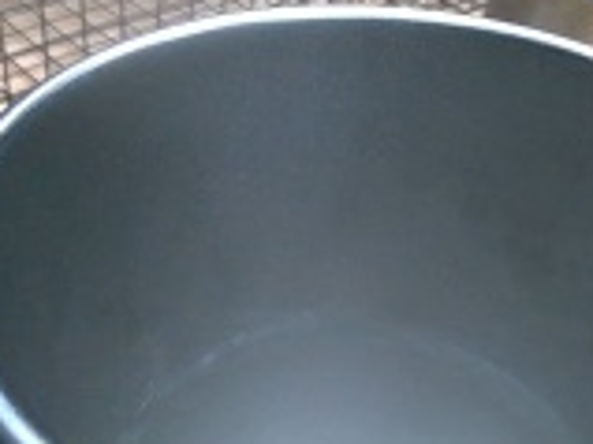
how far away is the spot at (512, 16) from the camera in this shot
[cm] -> Close to 23.5 cm.
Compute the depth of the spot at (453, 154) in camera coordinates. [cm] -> About 10.9 cm.
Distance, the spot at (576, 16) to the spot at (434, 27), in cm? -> Looks like 13.5 cm.
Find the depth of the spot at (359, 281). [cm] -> About 12.1 cm from the camera.
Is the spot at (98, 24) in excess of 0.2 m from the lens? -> Yes.
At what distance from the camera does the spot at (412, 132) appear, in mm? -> Looks like 109 mm.
